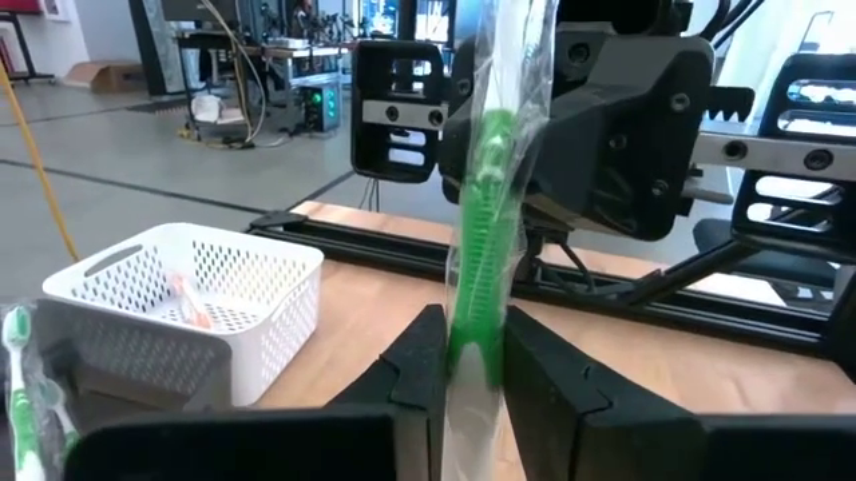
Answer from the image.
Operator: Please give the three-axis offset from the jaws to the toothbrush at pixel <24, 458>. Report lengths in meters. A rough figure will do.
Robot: 0.26 m to the left, 0.16 m down and 0.11 m forward
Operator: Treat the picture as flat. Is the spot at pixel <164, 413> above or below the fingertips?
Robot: below
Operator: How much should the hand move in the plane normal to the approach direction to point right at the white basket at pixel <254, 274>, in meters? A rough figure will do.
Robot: 0.20 m to the left and 0.13 m down
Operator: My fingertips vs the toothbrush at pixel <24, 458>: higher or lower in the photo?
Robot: higher
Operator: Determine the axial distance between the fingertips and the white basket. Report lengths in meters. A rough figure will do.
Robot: 0.33 m
